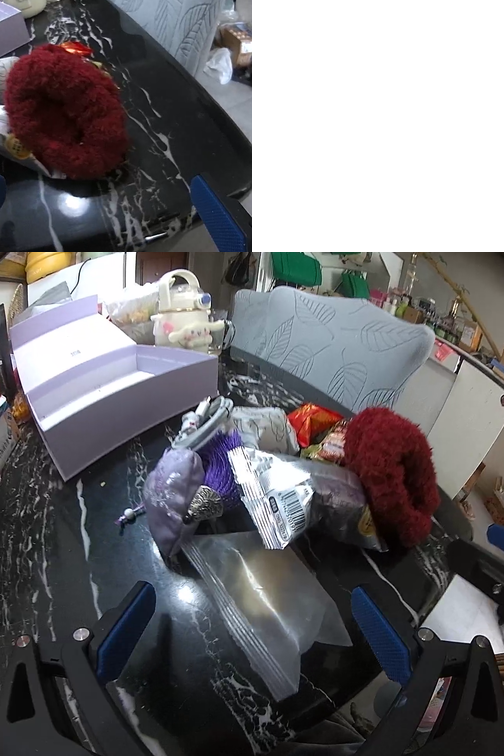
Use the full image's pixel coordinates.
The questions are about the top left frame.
**Does the red scrunchie near (67,114) measure less than 200 millimeters from side to side? Reply YES or NO.**
YES

**what's the real distance the worktop near (176,121) to the red scrunchie near (67,114)**
around 106 millimeters

**From where the camera stands, is the red scrunchie near (67,114) or the worktop near (176,121) closer?**
the red scrunchie

